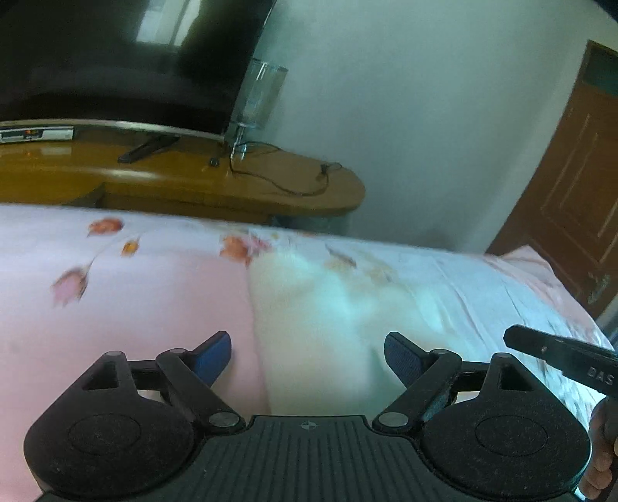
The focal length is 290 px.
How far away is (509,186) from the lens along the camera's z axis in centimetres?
134.7

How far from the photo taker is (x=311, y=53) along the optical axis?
716mm

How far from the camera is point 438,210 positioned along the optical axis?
1.306 metres

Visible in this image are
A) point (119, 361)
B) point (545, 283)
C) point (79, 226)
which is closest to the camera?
point (119, 361)

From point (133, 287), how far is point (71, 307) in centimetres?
4.9

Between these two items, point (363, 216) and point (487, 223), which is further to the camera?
point (487, 223)

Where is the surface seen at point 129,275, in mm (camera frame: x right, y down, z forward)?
(-132, 6, 185)

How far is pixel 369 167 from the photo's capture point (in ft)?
3.442

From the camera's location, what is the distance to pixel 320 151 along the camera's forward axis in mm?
953

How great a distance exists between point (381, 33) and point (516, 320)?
3.040ft

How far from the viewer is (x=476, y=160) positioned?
1.168m

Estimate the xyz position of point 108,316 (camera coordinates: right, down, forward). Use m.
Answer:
(-0.128, 0.032, 0.153)

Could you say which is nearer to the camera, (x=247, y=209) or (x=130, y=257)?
(x=130, y=257)

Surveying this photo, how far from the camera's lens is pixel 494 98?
0.958m

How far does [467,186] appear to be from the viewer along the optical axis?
4.133 ft

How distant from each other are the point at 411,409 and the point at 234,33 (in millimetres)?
677

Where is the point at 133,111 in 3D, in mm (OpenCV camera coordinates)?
(-388, -344, 490)

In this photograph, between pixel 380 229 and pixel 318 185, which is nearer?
pixel 318 185

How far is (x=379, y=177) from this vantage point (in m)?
1.095

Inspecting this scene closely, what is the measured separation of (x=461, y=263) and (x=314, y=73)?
28.03 inches

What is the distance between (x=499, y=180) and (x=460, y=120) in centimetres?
51.4

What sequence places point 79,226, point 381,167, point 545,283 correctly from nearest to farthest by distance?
point 79,226
point 545,283
point 381,167

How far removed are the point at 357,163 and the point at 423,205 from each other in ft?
1.410
